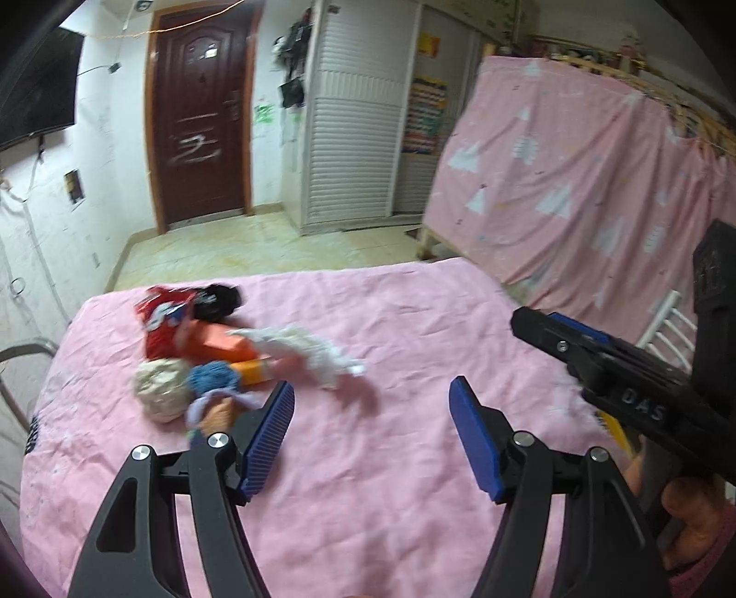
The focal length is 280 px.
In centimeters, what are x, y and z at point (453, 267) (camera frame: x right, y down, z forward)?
(11.7, -6.5, 38.0)

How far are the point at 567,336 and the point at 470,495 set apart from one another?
125 millimetres

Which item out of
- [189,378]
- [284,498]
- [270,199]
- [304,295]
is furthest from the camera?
[270,199]

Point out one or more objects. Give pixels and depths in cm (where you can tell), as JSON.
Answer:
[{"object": "white slatted chair", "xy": [667, 322]}, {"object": "cream ball", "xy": [158, 391], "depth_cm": 15.7}, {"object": "orange box", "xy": [216, 345], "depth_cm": 20.6}, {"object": "pink bed", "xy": [414, 322], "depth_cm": 28.8}, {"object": "red wrapper", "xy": [161, 322], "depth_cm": 17.6}]

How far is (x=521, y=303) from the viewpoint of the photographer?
4.198 feet

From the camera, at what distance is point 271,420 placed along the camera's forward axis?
89 mm

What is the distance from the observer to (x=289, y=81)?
50.89 inches

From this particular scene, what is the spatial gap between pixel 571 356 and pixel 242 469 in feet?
0.446

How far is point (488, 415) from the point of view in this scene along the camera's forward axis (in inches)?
3.48

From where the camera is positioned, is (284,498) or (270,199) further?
(270,199)

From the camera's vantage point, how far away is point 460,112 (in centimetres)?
189.7

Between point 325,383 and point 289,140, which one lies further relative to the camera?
point 289,140

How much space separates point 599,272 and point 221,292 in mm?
1441

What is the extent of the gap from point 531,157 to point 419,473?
1528 mm

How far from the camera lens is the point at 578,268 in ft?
3.465

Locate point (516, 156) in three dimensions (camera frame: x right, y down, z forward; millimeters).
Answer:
(767, -823, 1165)

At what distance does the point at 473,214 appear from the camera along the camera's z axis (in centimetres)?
144.6

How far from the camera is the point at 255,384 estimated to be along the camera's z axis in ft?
0.684
